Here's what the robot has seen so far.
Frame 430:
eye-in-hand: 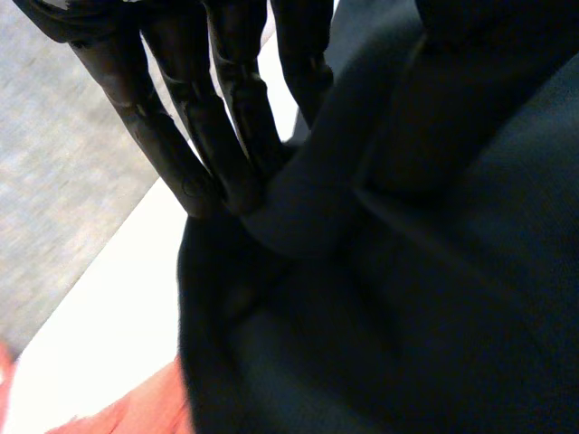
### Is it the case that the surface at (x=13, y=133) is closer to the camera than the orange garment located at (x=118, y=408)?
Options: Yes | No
No

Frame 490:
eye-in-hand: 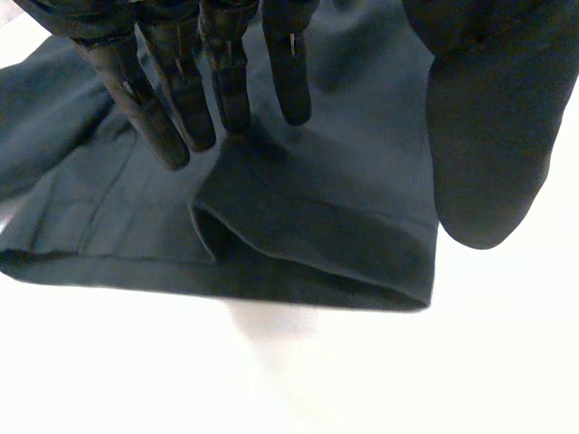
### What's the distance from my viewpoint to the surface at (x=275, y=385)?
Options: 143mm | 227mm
143mm

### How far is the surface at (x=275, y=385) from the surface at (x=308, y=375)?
14mm

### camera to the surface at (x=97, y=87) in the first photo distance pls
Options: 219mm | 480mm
480mm

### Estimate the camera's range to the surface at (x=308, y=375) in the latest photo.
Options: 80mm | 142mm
142mm

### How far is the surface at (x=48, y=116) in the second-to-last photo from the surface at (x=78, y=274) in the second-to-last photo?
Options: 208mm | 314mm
208mm

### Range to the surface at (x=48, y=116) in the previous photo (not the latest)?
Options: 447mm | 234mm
447mm

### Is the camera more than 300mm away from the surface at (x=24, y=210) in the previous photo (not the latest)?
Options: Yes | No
Yes

